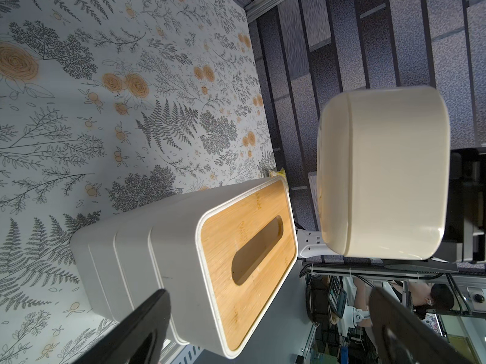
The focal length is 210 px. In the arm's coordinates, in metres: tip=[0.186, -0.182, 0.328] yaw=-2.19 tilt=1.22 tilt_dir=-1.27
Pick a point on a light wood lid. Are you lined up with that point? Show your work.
Light wood lid: pixel (248, 220)
Where the gripper would land if lowered vertically: (43, 279)
Error right in the picture ≈ 0.082 m
Error up in the picture ≈ 0.054 m
Picture right, in the arm's axes = (cos(yaw), sin(yaw)) = (cos(-2.19), sin(-2.19)) = (-0.580, -0.814)
Picture up, in the arm's axes = (-sin(yaw), cos(yaw)) = (0.814, -0.580)
Move = error right * picture right + error up * picture up = 0.082 * (-0.580, -0.814) + 0.054 * (0.814, -0.580) = (-0.004, -0.098) m
Goal = tip + move = (0.186, -0.182) + (-0.004, -0.098) = (0.182, -0.280) m
Distance to move = sqrt((-0.004)^2 + (-0.098)^2) = 0.098 m
Lined up (within 0.02 m)? 0.098 >= 0.02, so no
